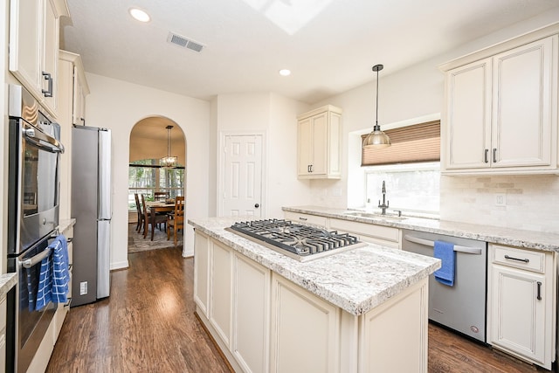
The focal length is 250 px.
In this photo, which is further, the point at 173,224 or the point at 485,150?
the point at 173,224

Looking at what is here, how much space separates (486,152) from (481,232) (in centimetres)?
70

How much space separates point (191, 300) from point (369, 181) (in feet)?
9.66

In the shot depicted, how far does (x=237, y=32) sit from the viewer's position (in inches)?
96.7

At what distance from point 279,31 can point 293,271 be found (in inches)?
90.3

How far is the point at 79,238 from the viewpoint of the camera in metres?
2.52

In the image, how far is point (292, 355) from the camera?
115cm

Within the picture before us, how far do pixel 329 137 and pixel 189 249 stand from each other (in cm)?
293

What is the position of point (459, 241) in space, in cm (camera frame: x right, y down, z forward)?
(147, 45, 204)

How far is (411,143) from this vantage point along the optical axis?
321cm

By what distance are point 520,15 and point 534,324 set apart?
2455 mm

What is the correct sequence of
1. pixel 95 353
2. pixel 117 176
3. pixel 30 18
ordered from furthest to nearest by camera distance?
1. pixel 117 176
2. pixel 95 353
3. pixel 30 18

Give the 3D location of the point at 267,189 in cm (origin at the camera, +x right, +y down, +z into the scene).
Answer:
(-19, 6, 397)

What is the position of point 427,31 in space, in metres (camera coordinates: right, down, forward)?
(1.39, -1.45, 2.35)

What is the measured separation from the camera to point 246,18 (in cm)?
224

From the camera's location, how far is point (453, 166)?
92.9 inches

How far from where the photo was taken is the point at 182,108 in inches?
165

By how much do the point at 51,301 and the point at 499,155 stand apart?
10.9ft

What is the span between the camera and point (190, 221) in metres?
2.38

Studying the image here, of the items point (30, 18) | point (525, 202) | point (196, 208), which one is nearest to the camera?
point (30, 18)

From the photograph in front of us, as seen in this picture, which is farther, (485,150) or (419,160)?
(419,160)

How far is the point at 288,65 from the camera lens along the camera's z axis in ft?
10.1
